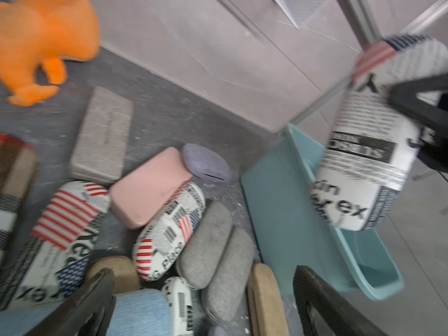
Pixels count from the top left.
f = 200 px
In which direction, right or left, would the teal storage box at 349,256 travel across the frame if it were taken away from the middle? -> right
Which side of the image has the teal storage box at 349,256 in it, left or right? -> right
